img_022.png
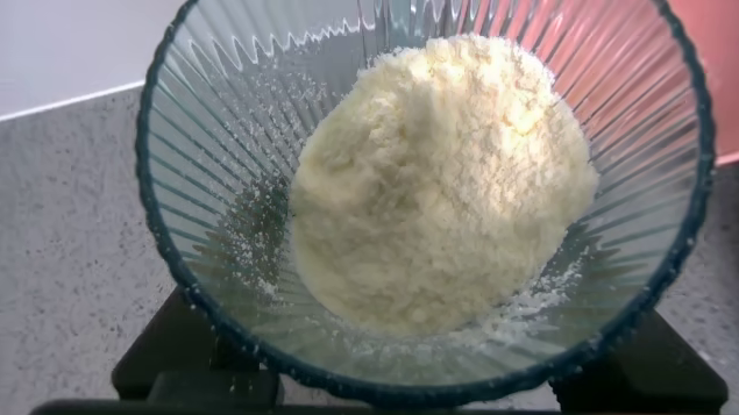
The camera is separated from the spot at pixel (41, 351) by 25.7 centimeters.
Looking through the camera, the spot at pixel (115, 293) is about 26.4 centimeters away.
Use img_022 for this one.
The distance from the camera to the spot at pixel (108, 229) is 28.3 centimeters.
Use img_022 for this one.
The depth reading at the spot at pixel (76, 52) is 29.9 centimeters.
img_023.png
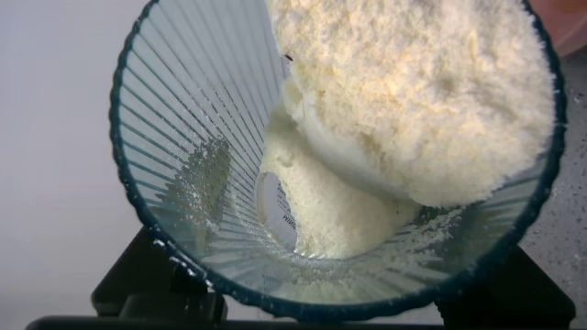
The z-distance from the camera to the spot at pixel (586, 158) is 22.8 centimeters.
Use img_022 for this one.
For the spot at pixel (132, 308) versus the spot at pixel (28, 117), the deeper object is the spot at pixel (28, 117).
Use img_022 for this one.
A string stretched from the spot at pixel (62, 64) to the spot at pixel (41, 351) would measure 22.8 centimeters.
